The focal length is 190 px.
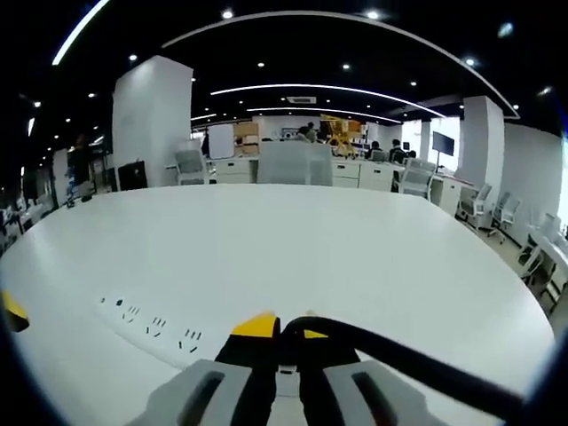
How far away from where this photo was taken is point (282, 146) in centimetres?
106.1

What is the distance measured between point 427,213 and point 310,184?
29.56 inches

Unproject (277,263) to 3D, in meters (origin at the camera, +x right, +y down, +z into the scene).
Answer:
(-0.012, 0.048, 0.240)

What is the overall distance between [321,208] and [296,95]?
5.473 metres

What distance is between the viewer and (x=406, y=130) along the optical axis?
4995mm

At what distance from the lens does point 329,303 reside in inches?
6.97

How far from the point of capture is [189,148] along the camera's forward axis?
6.296 feet

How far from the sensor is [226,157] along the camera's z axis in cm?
195.6

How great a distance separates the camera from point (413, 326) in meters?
0.135

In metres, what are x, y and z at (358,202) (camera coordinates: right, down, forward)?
(0.196, -0.064, 0.489)

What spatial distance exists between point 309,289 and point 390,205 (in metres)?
0.416

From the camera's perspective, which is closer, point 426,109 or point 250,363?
point 250,363

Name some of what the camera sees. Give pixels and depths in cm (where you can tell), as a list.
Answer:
- white power strip (146,327): 12.6 cm
- data cable (417,362)

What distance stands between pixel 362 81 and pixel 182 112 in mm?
3908

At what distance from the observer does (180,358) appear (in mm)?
107

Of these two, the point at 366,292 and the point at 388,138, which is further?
the point at 388,138

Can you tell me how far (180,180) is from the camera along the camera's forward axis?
6.739 feet

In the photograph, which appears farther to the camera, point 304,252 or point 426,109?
point 426,109
